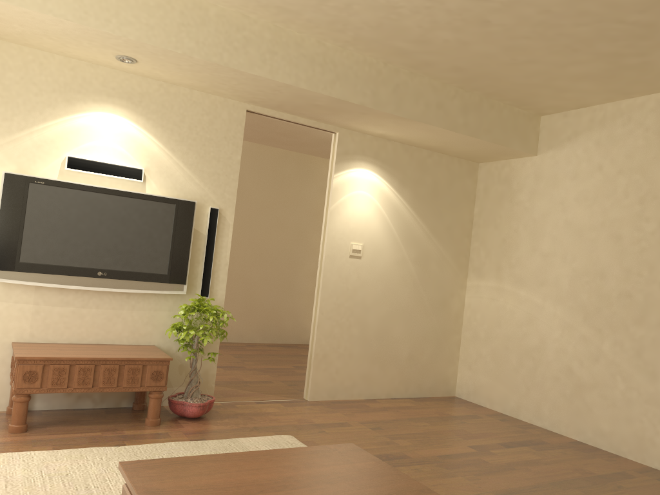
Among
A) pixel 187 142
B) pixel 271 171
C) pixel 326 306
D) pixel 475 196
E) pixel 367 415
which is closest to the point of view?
pixel 187 142

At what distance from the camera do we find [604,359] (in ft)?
16.0

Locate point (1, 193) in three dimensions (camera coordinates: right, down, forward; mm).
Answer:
(-2260, -370, 3933)

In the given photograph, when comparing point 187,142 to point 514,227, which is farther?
point 514,227

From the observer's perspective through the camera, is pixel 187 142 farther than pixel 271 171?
No

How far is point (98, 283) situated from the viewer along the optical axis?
14.0ft

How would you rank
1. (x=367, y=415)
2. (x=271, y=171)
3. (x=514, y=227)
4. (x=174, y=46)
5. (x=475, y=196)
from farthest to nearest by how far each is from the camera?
(x=271, y=171), (x=475, y=196), (x=514, y=227), (x=367, y=415), (x=174, y=46)

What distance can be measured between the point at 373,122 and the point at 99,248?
2.53m

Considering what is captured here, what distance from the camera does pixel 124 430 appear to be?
395cm

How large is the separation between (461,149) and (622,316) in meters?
2.17

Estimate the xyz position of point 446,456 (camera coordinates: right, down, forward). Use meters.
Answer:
(0.85, 1.52, 4.17)

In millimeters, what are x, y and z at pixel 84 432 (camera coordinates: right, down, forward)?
(-1636, 1236, 3812)

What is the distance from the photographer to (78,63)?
4252 mm

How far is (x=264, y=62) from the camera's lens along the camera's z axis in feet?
13.7

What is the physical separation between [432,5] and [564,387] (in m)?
3.52

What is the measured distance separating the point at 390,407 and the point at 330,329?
0.95 m

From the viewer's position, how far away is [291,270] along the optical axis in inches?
349

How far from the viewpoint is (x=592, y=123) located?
17.1 feet

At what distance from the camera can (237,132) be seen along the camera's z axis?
4.91 meters

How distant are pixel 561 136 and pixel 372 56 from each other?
6.99 feet

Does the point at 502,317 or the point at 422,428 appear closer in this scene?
the point at 422,428

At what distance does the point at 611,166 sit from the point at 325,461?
156 inches

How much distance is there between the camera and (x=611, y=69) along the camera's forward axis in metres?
4.35
